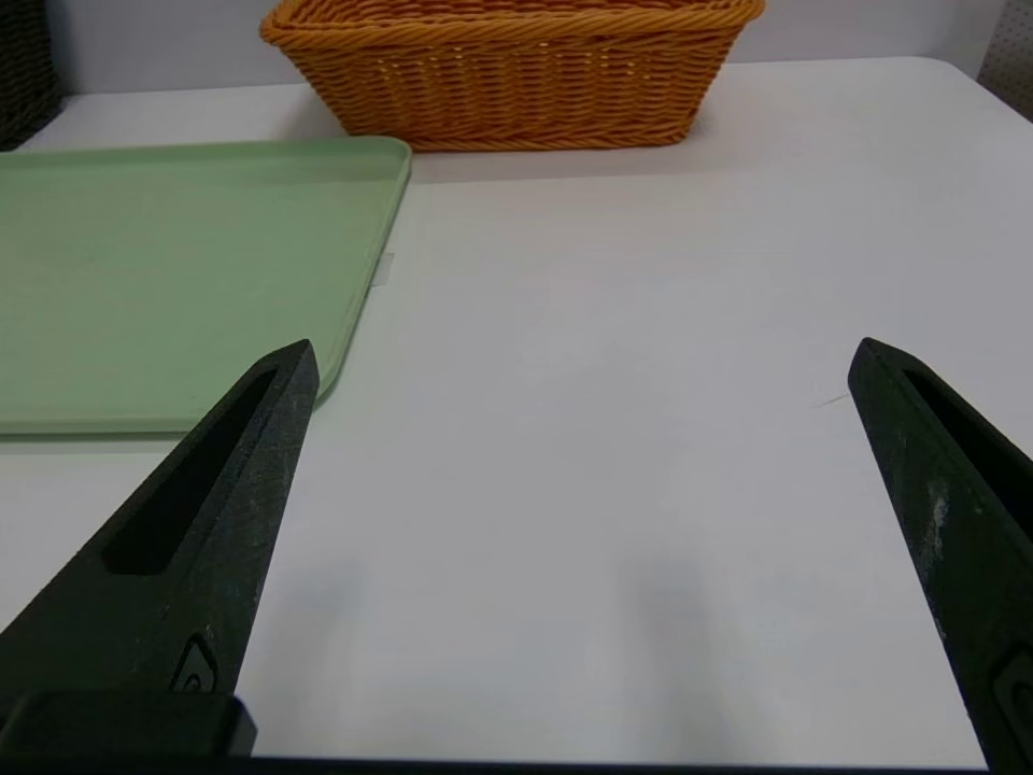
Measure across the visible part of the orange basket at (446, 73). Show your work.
Actual size ≈ 24.5 cm
Opposite edges: (305, 75), (715, 75)
Size in pixels = 715 − 305 = 410 px
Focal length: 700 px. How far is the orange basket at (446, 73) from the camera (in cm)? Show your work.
Distance from the camera = focal length × actual size / size in pixels = 700 × 24.5 / 410 = 41.8 cm
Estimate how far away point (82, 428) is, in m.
0.273
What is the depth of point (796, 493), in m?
0.236
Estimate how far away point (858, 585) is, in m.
0.208
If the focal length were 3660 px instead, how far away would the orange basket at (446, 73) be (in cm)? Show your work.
Distance from the camera = focal length × actual size / size in pixels = 3660 × 24.5 / 410 = 218.7 cm
